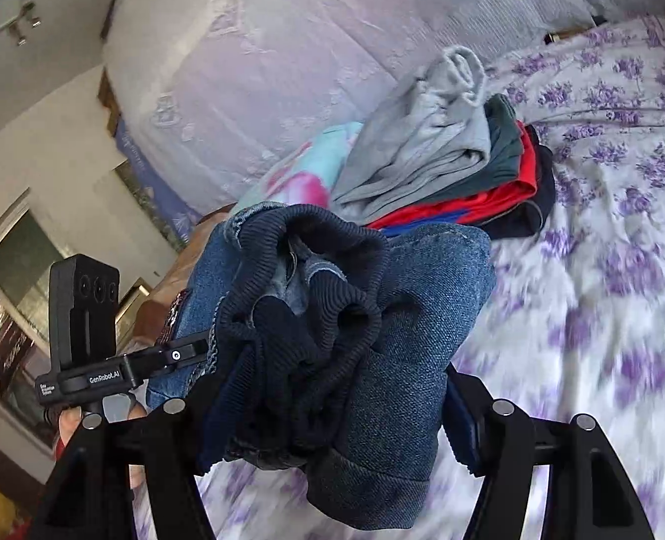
The spot at pixel (302, 88) appears at a camera distance of 0.66 metres.
The distance between the lens and the spot at pixel (330, 367) is 0.10 metres.
Weighing the spot at pixel (437, 208) against the spot at pixel (542, 354) for camera distance, the nearer is the spot at pixel (542, 354).
